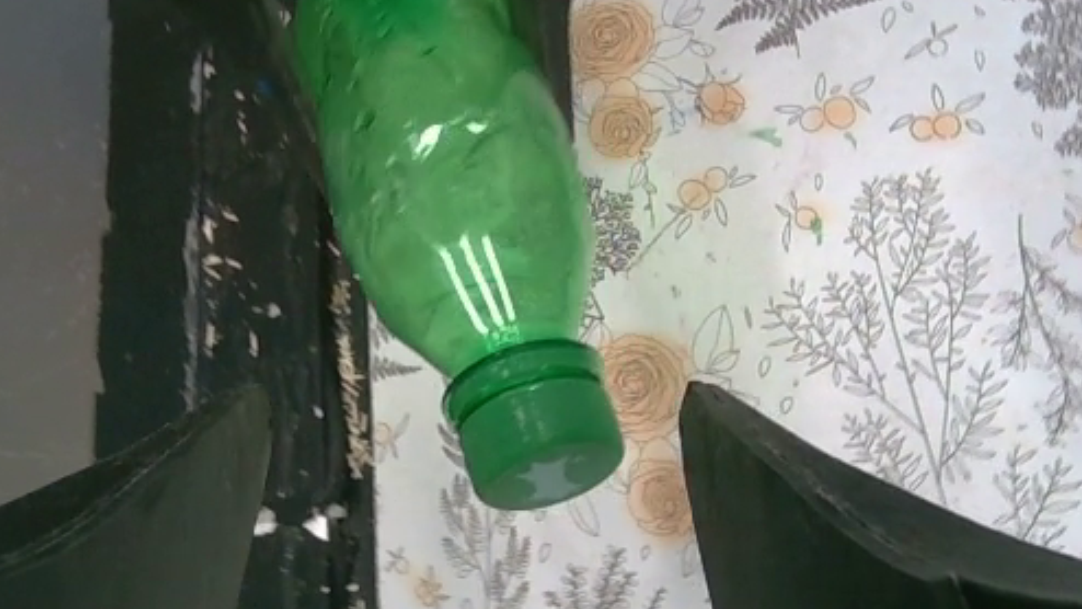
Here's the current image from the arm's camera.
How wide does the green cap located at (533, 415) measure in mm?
Side to side, the width of the green cap located at (533, 415) is about 28 mm.
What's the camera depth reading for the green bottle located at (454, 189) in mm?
In this image, the depth of the green bottle located at (454, 189) is roughly 169 mm.
